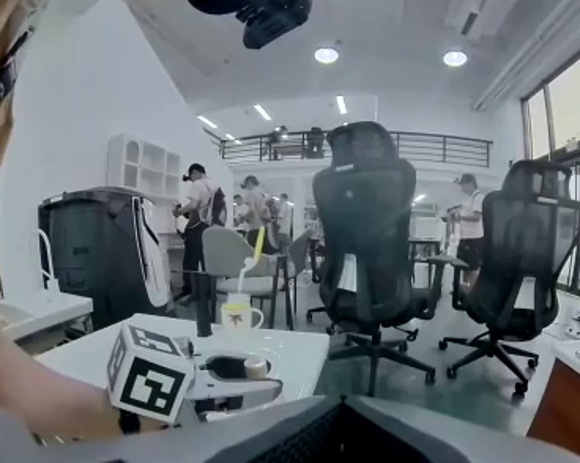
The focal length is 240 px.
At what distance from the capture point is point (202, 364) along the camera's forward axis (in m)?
0.279

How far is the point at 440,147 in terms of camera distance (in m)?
4.806

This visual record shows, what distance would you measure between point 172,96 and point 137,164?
1333mm

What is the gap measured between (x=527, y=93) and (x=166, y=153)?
643.6cm

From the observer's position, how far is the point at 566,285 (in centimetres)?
214.2

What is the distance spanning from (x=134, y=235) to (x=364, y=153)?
1.446 metres

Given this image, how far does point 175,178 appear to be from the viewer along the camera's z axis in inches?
133.46

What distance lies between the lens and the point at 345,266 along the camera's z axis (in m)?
0.968

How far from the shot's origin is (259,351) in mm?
510

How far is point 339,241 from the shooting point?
102.9cm

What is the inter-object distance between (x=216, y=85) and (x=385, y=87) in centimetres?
405.2

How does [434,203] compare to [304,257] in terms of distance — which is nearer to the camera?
[304,257]

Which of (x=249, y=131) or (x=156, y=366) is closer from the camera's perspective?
(x=156, y=366)

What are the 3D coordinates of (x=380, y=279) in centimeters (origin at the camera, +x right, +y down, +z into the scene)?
(35.3, 18.3, 87.5)

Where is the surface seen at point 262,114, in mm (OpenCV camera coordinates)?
(-770, -3006, 6155)

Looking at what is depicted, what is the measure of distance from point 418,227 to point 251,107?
212.40 inches

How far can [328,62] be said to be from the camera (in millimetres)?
5202

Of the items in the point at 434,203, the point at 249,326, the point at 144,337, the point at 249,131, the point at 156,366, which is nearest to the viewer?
the point at 156,366

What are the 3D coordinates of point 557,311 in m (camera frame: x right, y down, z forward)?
(1.242, 0.311, 0.640)

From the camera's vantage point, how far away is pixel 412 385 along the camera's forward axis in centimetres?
92.9

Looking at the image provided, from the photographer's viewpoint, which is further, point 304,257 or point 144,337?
point 304,257

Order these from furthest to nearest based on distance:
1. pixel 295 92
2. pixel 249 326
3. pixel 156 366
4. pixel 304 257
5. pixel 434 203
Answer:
pixel 295 92 → pixel 434 203 → pixel 304 257 → pixel 249 326 → pixel 156 366

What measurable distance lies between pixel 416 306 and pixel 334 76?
19.737 feet
